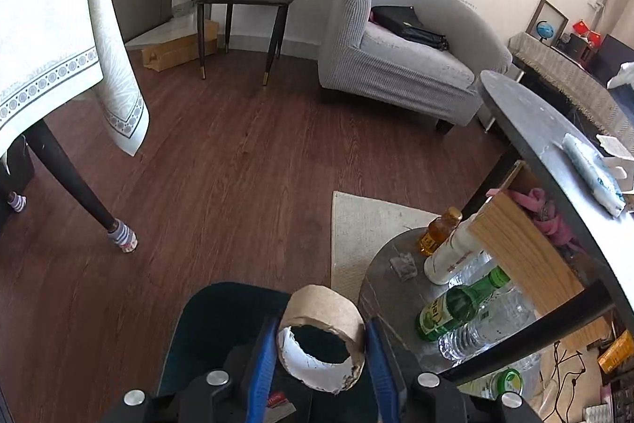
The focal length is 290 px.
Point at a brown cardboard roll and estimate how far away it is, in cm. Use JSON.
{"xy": [319, 307], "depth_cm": 10.9}
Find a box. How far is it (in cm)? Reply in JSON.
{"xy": [158, 57], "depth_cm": 110.4}
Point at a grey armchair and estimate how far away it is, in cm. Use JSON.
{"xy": [364, 59], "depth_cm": 85.7}
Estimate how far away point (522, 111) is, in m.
0.208
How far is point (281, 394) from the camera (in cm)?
47.4
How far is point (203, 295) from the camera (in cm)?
29.7
